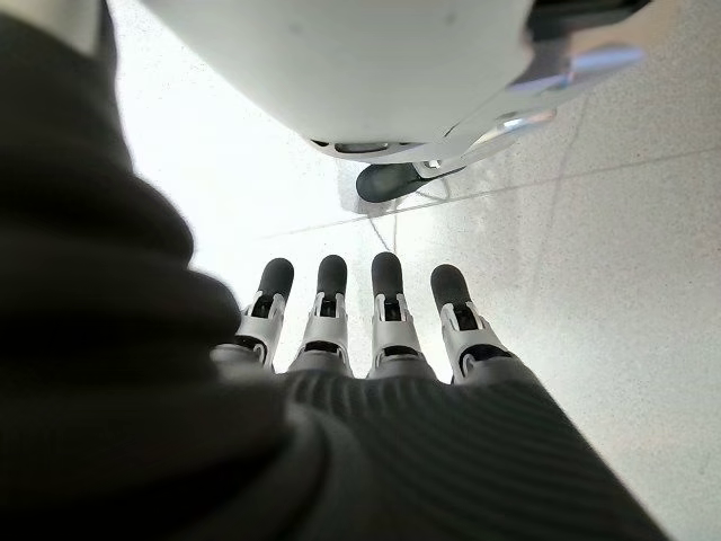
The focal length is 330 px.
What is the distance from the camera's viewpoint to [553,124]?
451 millimetres

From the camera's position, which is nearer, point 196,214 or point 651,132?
point 651,132

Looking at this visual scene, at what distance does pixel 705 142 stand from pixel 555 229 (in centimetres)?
20.0

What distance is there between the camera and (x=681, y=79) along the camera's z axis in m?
0.403

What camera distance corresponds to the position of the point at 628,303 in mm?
455

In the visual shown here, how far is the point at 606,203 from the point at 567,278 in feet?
0.363

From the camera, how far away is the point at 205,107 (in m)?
0.554

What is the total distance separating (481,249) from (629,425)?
1.091 ft

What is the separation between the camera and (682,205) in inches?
16.62

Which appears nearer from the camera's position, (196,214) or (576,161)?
(576,161)

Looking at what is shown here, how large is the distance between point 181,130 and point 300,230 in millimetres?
265

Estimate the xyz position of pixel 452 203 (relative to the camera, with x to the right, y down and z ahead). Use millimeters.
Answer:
(181, -105, 502)

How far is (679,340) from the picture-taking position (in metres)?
0.444

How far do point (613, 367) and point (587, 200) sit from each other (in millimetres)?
242

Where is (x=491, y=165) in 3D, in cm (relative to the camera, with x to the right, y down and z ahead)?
(22.9, -15.4, 47.8)

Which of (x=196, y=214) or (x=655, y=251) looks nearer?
(x=655, y=251)

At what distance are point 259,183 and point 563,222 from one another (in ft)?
1.513

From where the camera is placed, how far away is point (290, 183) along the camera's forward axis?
1.815 feet

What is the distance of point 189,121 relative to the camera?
0.565 metres

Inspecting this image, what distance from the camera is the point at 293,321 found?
59.7 cm

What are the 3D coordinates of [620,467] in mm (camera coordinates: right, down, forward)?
(436, 293, 495)
